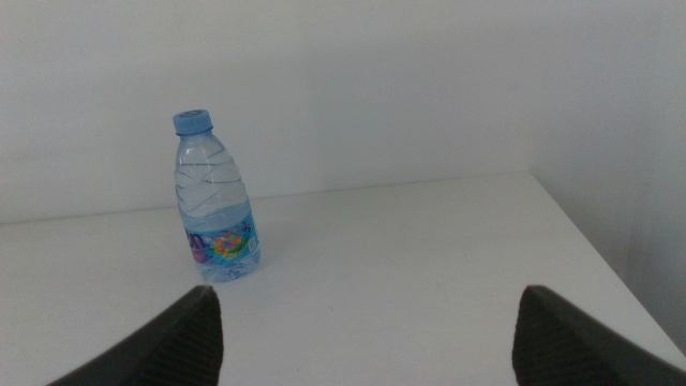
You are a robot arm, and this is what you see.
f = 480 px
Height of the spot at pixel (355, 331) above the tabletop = 0.0 cm
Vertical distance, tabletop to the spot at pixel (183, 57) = 18.4 cm
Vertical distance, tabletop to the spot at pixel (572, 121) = 6.6 cm
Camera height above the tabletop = 26.5 cm
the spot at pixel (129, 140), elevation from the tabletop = 8.6 cm
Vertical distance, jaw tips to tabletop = 18.6 cm
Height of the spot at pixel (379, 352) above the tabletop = 0.0 cm
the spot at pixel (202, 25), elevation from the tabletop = 21.8 cm
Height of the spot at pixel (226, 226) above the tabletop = 5.6 cm
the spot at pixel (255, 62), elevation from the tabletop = 17.1 cm
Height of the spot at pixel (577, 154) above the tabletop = 2.2 cm
